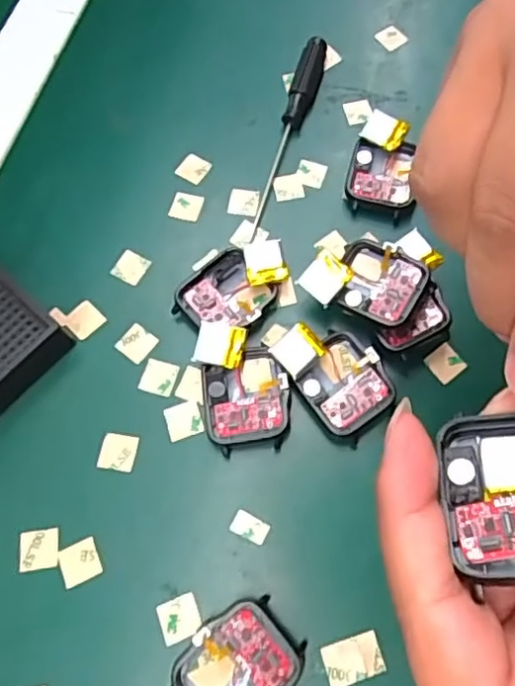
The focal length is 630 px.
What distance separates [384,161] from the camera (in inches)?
13.03

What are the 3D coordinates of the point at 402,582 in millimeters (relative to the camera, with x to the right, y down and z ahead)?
(35, 56, 155)

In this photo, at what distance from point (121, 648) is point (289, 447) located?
104mm

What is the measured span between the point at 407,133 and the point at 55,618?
0.917ft

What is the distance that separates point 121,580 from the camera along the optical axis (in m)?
0.282

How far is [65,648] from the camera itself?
0.905ft

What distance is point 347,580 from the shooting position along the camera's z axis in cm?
27.7

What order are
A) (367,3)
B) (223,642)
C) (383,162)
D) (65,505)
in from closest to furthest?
1. (223,642)
2. (65,505)
3. (383,162)
4. (367,3)

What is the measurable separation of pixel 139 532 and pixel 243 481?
0.158ft

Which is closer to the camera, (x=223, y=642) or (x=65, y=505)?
(x=223, y=642)

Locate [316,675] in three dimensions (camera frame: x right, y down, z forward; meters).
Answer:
(0.025, 0.130, 0.266)

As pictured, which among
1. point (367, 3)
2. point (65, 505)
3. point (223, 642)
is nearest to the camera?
point (223, 642)

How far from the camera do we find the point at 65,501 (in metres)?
0.293

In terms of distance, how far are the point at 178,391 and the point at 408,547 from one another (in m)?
0.169

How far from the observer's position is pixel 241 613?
0.267 meters

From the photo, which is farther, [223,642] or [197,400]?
[197,400]

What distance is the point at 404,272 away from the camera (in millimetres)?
294

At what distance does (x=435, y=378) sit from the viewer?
0.981 ft

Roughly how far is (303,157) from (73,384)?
16.8 centimetres

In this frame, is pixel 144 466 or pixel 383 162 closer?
pixel 144 466

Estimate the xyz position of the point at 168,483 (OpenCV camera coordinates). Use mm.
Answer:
(-38, 60, 293)

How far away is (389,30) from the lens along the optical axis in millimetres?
366

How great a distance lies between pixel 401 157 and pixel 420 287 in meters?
0.084
